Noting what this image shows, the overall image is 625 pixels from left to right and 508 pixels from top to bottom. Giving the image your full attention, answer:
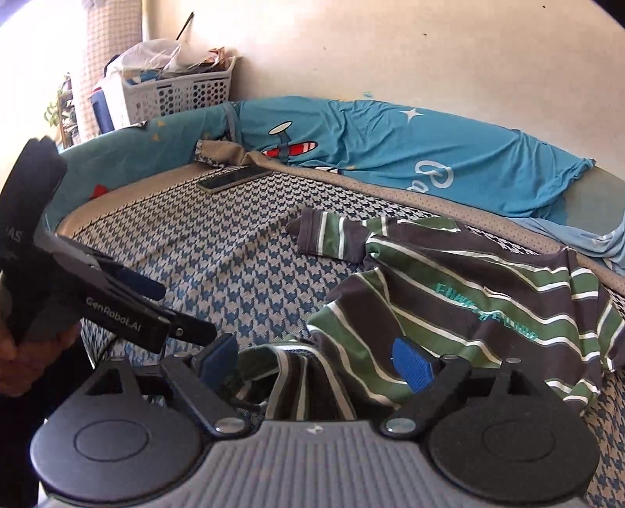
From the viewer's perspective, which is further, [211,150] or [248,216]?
[211,150]

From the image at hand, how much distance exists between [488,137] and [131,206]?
0.699 metres

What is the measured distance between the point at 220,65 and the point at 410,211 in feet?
2.440

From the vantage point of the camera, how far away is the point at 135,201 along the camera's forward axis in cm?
52.3

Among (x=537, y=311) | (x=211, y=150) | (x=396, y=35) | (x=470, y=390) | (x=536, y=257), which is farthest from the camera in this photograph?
(x=211, y=150)

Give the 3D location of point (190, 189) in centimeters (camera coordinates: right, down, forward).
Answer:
(-26.8, -17.8, 57.3)

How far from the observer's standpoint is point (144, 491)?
3.2 cm

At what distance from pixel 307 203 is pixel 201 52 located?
0.626 metres

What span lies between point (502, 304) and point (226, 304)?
0.307 m

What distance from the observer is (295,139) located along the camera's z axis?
25.50 inches

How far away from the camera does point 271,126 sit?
67.6 cm

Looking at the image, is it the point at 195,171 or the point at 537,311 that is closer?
the point at 537,311

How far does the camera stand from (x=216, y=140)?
69.2 cm

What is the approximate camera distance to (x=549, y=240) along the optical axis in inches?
13.85

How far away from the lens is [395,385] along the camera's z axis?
21.8 cm

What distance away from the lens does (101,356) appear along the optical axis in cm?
25.4

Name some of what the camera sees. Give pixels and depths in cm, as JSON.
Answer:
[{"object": "white basket", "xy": [176, 92], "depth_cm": 64.2}]

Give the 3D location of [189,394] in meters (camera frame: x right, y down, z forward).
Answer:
(-0.032, 0.031, 0.065)
